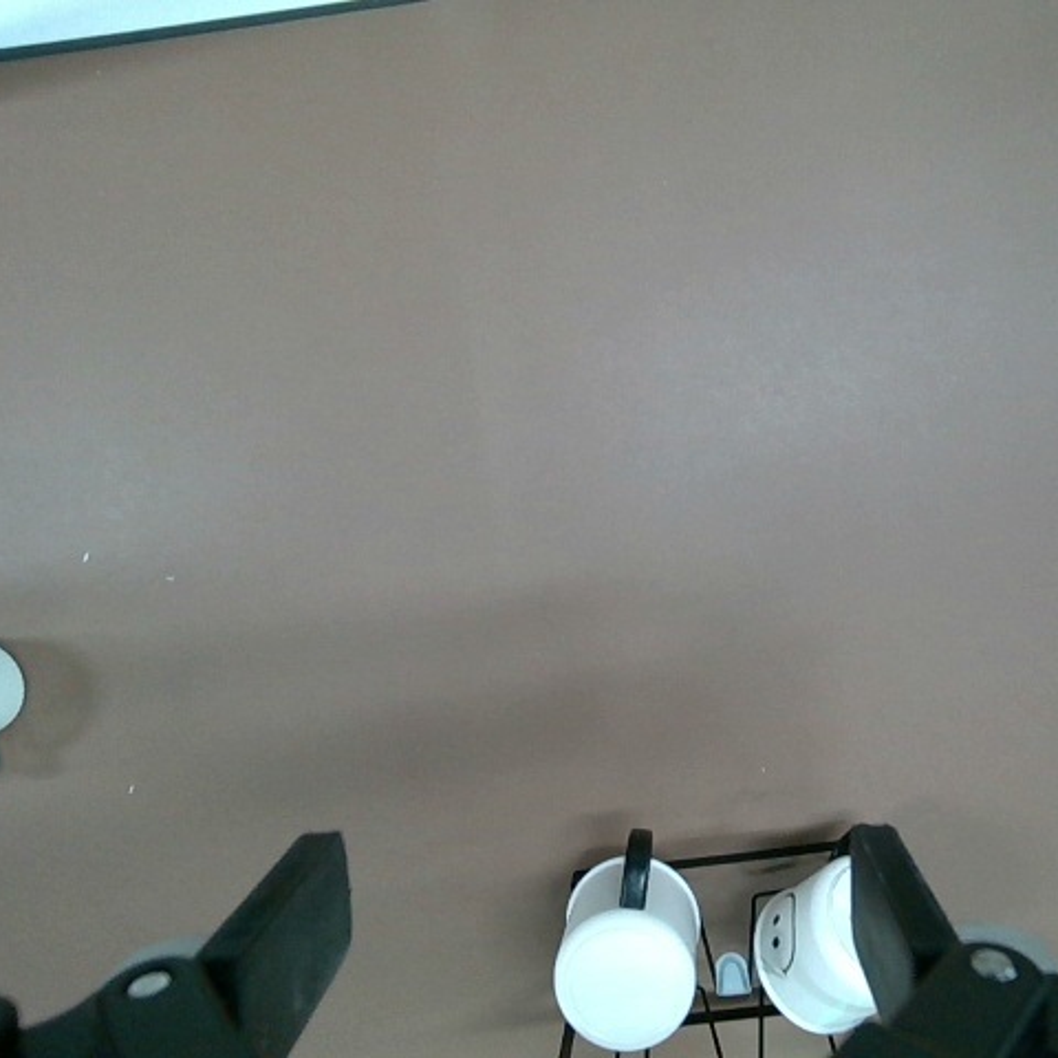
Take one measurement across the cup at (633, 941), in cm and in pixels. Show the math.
Real span ~ 8.3 cm
Opposite edges: (565, 936), (695, 946)
Apparent span = sqrt((695 - 565)**2 + (946 - 936)**2) = 130 px
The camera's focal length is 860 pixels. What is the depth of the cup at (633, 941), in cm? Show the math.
Depth = focal length * real span / apparent span = 860 * 8.3 / 130 = 54.9 cm
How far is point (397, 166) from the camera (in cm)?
62.5
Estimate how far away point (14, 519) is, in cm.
65.5
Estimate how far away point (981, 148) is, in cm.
61.5
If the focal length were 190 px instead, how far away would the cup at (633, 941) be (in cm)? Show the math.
Depth = focal length * real span / apparent span = 190 * 8.3 / 130 = 12.1 cm
